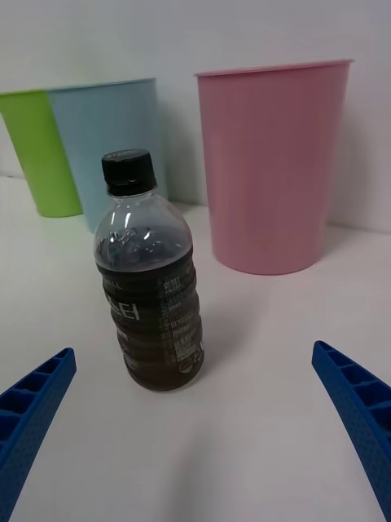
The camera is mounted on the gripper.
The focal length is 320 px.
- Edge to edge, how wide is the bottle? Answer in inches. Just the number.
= 2.5
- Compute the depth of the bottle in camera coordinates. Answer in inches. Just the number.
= 7.9
